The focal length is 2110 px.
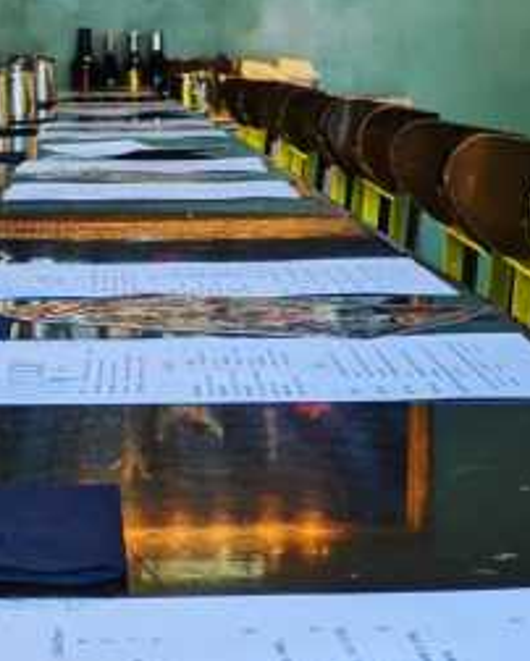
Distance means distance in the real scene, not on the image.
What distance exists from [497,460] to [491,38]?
20.2 feet

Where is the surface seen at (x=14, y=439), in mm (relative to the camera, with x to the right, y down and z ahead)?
(-120, 52, 1013)

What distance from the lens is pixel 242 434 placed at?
102cm

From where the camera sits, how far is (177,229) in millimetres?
2058

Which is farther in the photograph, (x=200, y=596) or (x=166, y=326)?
(x=166, y=326)

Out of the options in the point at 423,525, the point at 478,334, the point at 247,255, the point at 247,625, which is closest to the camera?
the point at 247,625

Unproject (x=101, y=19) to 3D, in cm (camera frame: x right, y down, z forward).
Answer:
(-54, -102, 687)

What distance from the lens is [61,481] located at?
2.99 feet

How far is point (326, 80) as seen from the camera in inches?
276

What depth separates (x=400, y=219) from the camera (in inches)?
129

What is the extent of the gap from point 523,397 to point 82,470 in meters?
0.28

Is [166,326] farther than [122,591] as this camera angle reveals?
Yes

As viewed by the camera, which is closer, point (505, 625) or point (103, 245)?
point (505, 625)

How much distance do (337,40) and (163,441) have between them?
19.8ft

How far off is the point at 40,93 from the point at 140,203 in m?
2.73

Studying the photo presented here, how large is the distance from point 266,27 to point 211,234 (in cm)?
499

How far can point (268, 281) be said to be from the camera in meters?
1.62

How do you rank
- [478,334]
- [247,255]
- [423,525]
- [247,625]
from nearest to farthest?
[247,625], [423,525], [478,334], [247,255]

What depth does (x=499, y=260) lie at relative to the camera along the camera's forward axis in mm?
2506

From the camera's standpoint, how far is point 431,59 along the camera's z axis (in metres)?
6.96

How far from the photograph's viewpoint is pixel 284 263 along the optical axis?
1.74m

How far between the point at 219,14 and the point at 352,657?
636 centimetres

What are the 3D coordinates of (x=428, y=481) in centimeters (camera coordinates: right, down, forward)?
(7, 6, 91)
